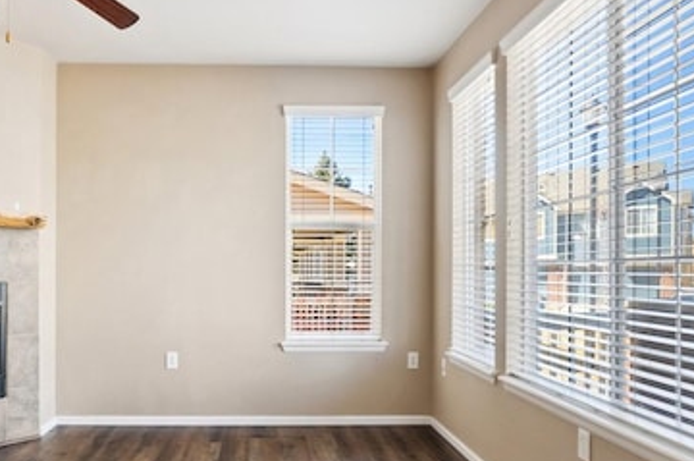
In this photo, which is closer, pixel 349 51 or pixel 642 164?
pixel 642 164

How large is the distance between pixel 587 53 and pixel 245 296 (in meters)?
2.81

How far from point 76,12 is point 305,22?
1.46 metres

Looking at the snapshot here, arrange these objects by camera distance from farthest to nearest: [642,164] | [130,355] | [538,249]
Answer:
[130,355] → [538,249] → [642,164]

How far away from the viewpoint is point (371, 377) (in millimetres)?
4296

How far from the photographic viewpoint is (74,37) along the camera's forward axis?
3662 millimetres

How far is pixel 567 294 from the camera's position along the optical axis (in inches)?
103

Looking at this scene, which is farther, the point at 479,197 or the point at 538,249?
the point at 479,197

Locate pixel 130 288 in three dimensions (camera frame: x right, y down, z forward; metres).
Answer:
(-1.74, 0.46, 4.07)

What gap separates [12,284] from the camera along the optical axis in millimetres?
3568

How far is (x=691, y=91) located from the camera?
1.91 metres

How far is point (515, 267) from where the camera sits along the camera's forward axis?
10.1 feet

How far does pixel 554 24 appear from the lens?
9.05 ft

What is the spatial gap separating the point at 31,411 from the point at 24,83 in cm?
239

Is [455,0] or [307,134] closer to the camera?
[455,0]

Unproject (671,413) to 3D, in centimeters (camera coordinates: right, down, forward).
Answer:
(111, 64, 197)

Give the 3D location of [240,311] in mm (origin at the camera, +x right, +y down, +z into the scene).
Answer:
(-872, 652, 4183)

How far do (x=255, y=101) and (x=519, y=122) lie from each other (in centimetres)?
211

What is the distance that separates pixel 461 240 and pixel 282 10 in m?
1.96

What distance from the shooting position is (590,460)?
228cm

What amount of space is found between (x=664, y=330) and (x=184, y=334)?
127 inches

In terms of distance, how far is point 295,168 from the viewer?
14.3ft

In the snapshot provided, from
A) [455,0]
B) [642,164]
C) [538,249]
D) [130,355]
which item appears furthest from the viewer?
[130,355]
